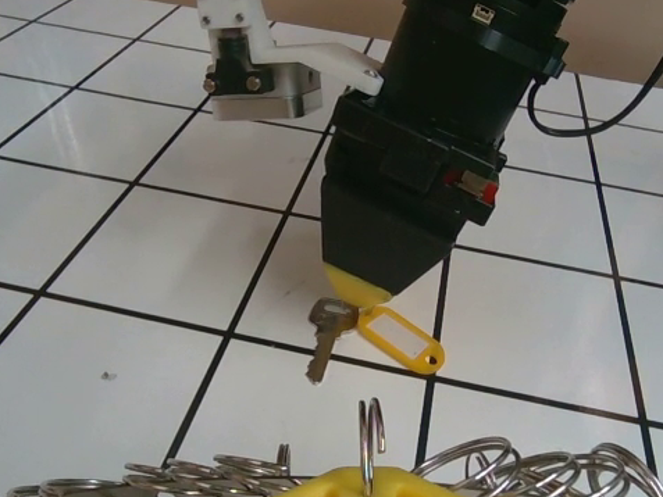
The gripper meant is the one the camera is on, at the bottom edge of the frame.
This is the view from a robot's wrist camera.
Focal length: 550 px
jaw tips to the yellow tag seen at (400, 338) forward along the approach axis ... 16.9 cm
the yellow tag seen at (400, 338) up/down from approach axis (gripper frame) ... 6.9 cm down
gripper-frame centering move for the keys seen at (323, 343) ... 2.0 cm left, 6.9 cm down
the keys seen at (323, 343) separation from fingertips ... 17.8 cm
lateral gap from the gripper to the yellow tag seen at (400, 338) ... 1.8 cm right
